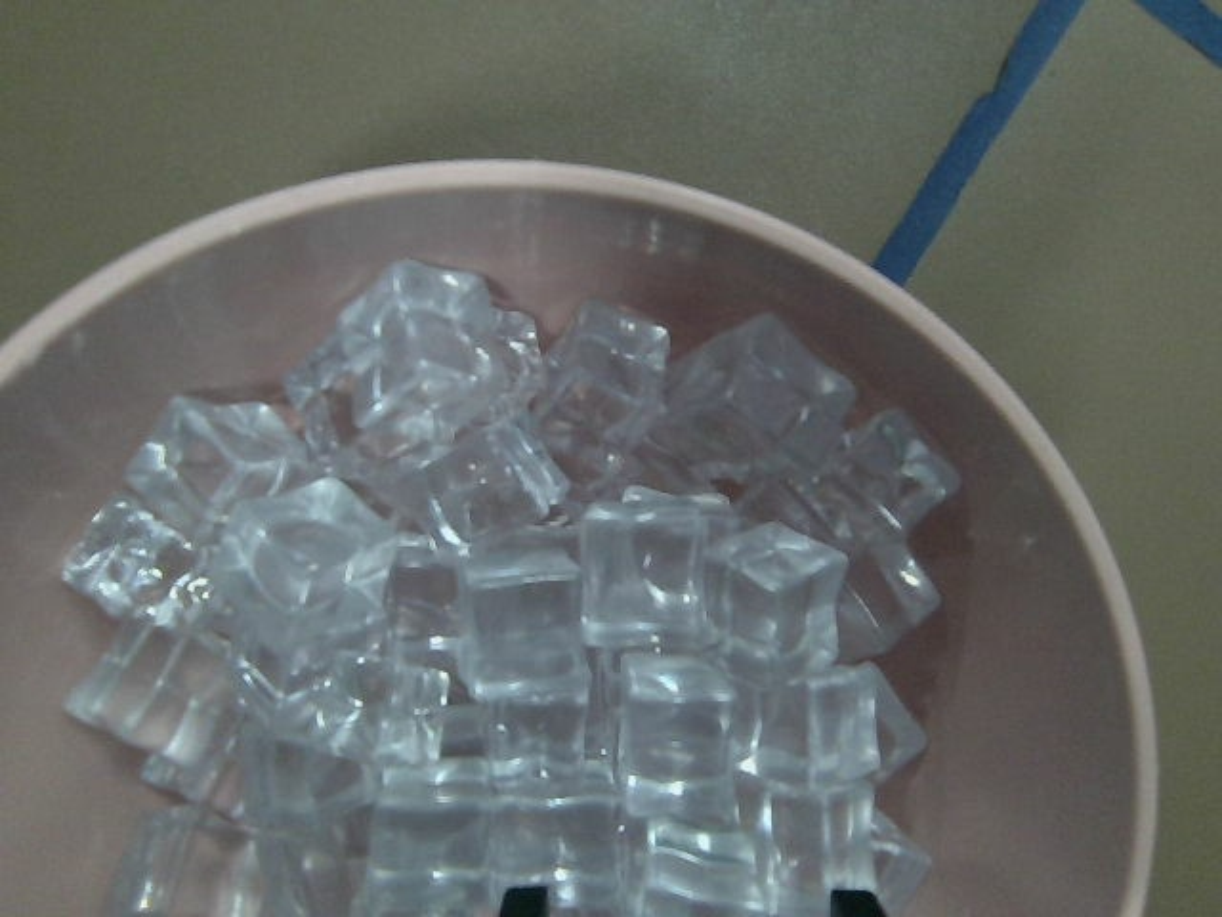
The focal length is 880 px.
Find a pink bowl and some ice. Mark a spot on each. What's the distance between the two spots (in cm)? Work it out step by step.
Pink bowl: pixel (1028, 797), depth ≈ 16.1 cm
Ice: pixel (673, 768), depth ≈ 16.7 cm
Difference in the image plane ≈ 6.4 cm
Depth difference = 16.7 - 16.1 = 0.6 cm
Total distance = sqrt(difference in the image plane^2 + depth difference^2) = sqrt(6.4^2 + 0.6^2) = 6.4 cm
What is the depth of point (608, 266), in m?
0.150
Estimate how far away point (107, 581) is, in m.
0.160
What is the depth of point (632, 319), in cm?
17.1
